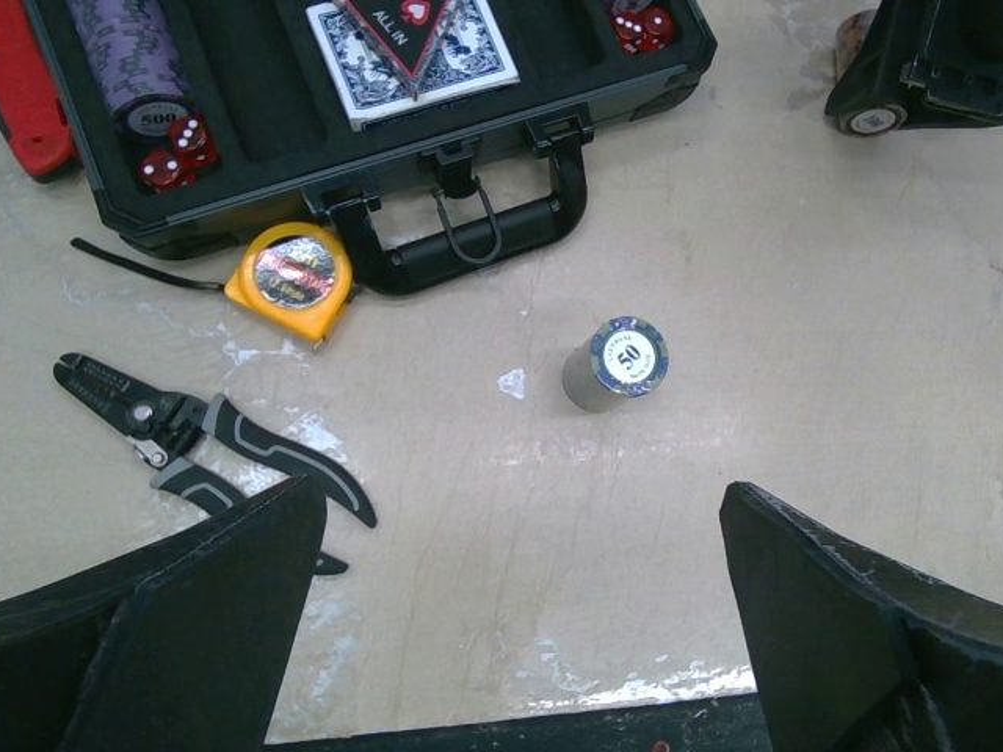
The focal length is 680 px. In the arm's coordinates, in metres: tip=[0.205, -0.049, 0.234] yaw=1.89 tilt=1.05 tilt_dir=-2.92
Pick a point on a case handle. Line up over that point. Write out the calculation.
Case handle: pixel (433, 259)
Where the gripper would land: (468, 504)
Offset right in the image ≈ -0.023 m
Offset up in the image ≈ 0.130 m
Image right, in the arm's axes = (cos(yaw), sin(yaw)) = (cos(1.89), sin(1.89)) = (-0.314, 0.949)
Image up, in the arm's axes = (-sin(yaw), cos(yaw)) = (-0.949, -0.314)
Move = offset right × image right + offset up × image up = -0.023 × (-0.314, 0.949) + 0.130 × (-0.949, -0.314) = (-0.116, -0.063) m
Target = tip + move = (0.205, -0.049) + (-0.116, -0.063) = (0.089, -0.112) m
Length of the move = √((-0.116)² + (-0.063)²) = 0.132 m
Lined up already (within 0.02 m)? 0.132 ≥ 0.02, so no
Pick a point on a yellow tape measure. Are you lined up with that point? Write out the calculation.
Yellow tape measure: pixel (290, 282)
Where the gripper would land: (468, 504)
Offset right in the image ≈ -0.096 m
Offset up in the image ≈ 0.113 m
Image right, in the arm's axes = (cos(yaw), sin(yaw)) = (cos(1.89), sin(1.89)) = (-0.314, 0.949)
Image up, in the arm's axes = (-sin(yaw), cos(yaw)) = (-0.949, -0.314)
Move = offset right × image right + offset up × image up = -0.096 × (-0.314, 0.949) + 0.113 × (-0.949, -0.314) = (-0.077, -0.127) m
Target = tip + move = (0.205, -0.049) + (-0.077, -0.127) = (0.128, -0.176) m
Length of the move = √((-0.077)² + (-0.127)²) = 0.149 m
Lined up (within 0.02 m)? 0.149 ≥ 0.02, so no
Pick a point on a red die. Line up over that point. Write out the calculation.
Red die: pixel (188, 133)
Where the gripper would land: (468, 504)
Offset right in the image ≈ -0.143 m
Offset up in the image ≈ 0.176 m
Image right, in the arm's axes = (cos(yaw), sin(yaw)) = (cos(1.89), sin(1.89)) = (-0.314, 0.949)
Image up, in the arm's axes = (-sin(yaw), cos(yaw)) = (-0.949, -0.314)
Move = offset right × image right + offset up × image up = -0.143 × (-0.314, 0.949) + 0.176 × (-0.949, -0.314) = (-0.122, -0.191) m
Target = tip + move = (0.205, -0.049) + (-0.122, -0.191) = (0.083, -0.240) m
Length of the move = √((-0.122)² + (-0.191)²) = 0.227 m
Lined up already (within 0.02 m)? 0.227 ≥ 0.02, so no
